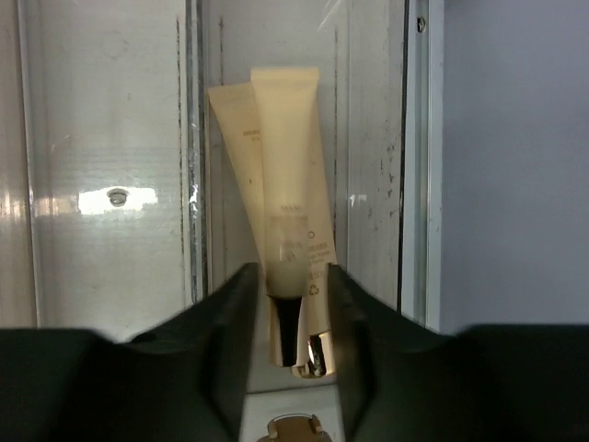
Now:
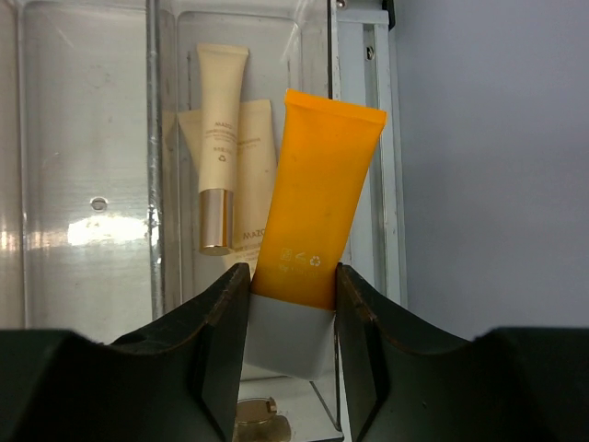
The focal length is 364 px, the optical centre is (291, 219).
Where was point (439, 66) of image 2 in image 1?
[506, 43]
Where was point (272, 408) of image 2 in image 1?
[318, 429]
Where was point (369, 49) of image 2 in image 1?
[420, 20]
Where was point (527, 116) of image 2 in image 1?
out of view
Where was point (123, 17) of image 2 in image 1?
out of view
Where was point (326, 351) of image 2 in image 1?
hidden
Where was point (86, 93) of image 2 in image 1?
[100, 64]
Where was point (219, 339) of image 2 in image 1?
on the gripper
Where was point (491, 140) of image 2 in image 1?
[576, 133]
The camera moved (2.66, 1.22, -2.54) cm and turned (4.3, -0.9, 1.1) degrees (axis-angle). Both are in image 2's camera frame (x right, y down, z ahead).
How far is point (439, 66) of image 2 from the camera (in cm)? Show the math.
Same point in image 1: (506, 43)
Lens distortion: small
Corrected for the turn = (506, 43) rotated by (-4.3, 0.9, -1.1) degrees = (503, 70)
Shift in x = 503 - 439 = 64 px
Pixels from centre = 503 - 291 = 212 px
Depth = (focal length · move right - pixels from centre · move ahead) / shift = (364 · 2.66 - 212 · (-2.54)) / 64 = (968.24 - (-538.48)) / 64 = 1506.72 / 64 = 23.5 cm
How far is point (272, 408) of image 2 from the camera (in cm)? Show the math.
Same point in image 1: (318, 429)
Lens distortion: small
Corrected for the turn = (318, 429) rotated by (-4.3, 0.9, -1.1) degrees = (330, 467)
Shift in y = 467 - 408 = 59 px
Pixels from centre = 467 - 219 = 248 px
Depth = (focal length · move down - pixels from centre · move ahead) / shift = (364 · 1.22 - 248 · (-2.54)) / 59 = (444.08 - (-629.92)) / 59 = 1074 / 59 = 18.2 cm
